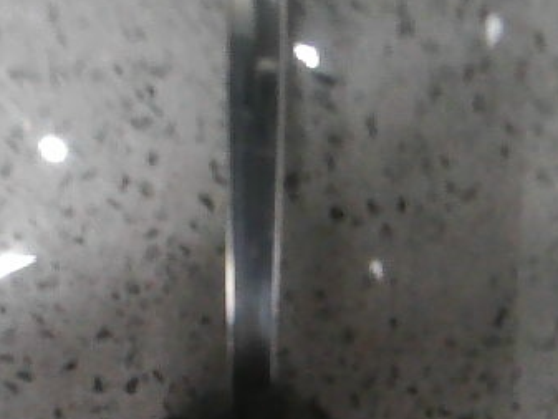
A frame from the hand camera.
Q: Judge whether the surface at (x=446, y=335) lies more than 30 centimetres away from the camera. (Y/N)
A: N
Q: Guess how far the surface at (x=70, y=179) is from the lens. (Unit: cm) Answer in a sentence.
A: The estimated depth of the surface at (x=70, y=179) from the camera is 11.3 centimetres.
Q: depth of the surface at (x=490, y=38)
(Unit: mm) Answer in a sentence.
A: The estimated depth of the surface at (x=490, y=38) from the camera is 121 millimetres.
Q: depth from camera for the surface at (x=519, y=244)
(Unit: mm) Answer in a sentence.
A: The range from the camera to the surface at (x=519, y=244) is 127 millimetres.
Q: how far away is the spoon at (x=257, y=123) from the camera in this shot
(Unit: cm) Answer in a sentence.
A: From where the picture was taken, the spoon at (x=257, y=123) is about 11.3 centimetres away.
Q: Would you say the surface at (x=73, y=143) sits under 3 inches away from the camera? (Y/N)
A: N
